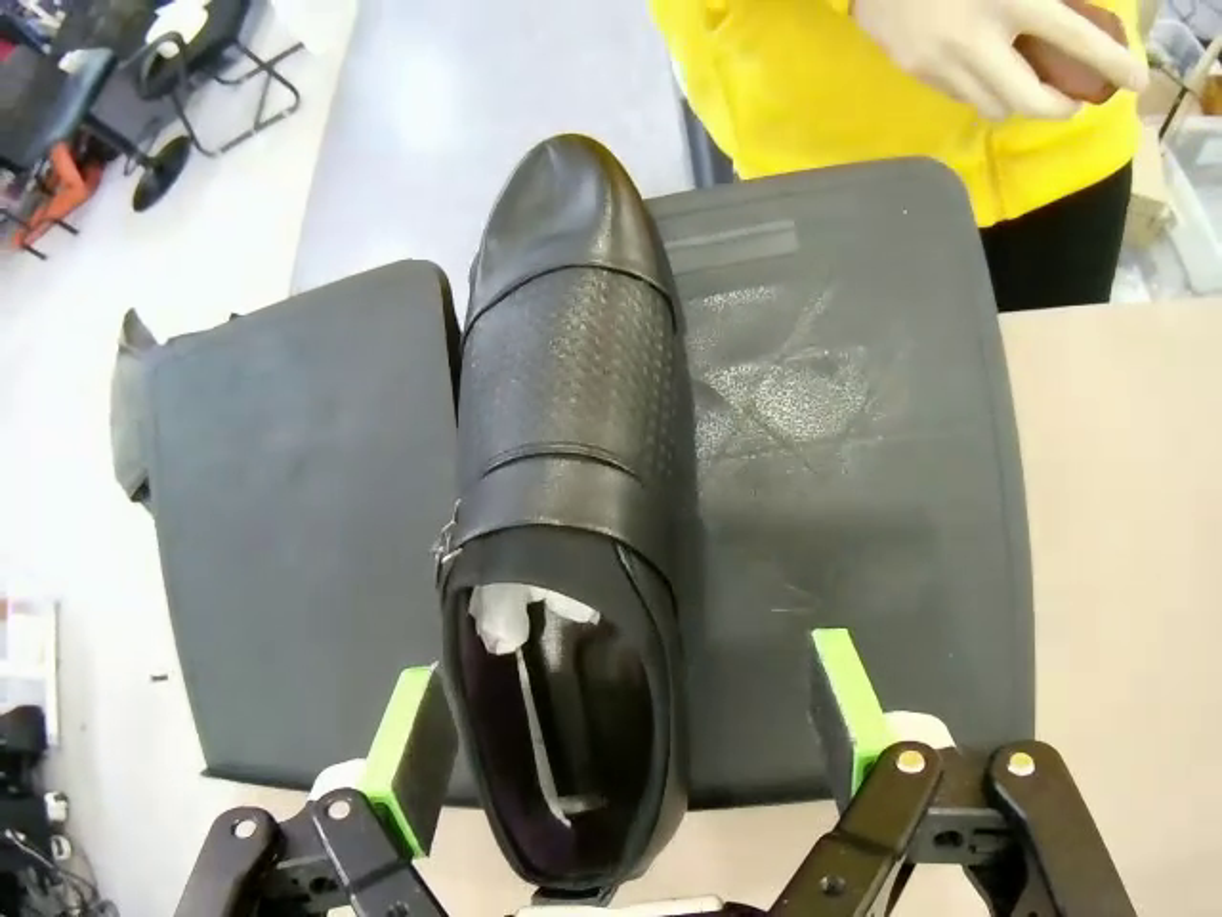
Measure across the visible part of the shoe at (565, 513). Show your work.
Actual size ≈ 7.0 cm
Edge pixels: (454, 511), (681, 517)
Size in the image = √((681 − 454)² + (517 − 511)²) = 227 px
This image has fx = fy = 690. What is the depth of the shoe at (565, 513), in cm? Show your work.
Distance = focal length × actual size ÷ size in the image = 690 × 7.0 ÷ 227 = 21.3 cm
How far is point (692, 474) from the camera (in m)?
0.267
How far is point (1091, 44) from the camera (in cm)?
20.4
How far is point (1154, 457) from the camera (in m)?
0.293
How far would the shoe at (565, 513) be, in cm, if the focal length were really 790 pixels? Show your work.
Distance = focal length × actual size ÷ size in the image = 790 × 7.0 ÷ 227 = 24.4 cm
